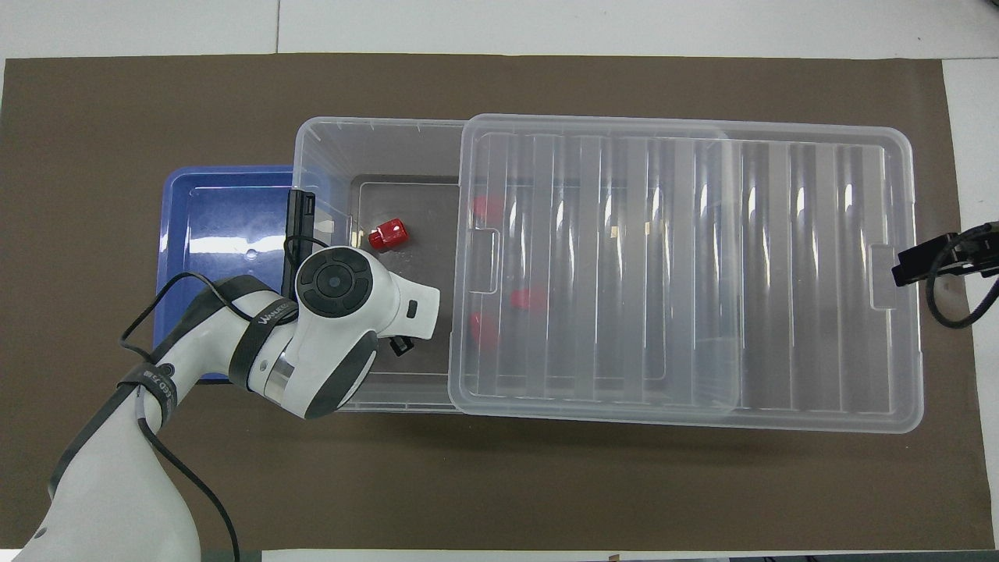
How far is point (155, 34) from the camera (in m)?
0.917
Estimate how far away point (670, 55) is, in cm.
90.1
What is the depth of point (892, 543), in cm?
80.9
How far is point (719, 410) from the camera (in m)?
0.657
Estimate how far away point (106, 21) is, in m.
0.921
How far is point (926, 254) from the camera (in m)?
0.486
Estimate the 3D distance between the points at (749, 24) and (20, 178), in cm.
124.5
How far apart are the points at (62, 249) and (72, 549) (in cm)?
72.6
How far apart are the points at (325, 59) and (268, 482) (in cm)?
68.4
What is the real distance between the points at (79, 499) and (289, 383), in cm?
17.7
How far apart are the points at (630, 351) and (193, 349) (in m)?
0.480
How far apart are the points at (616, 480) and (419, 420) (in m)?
0.318
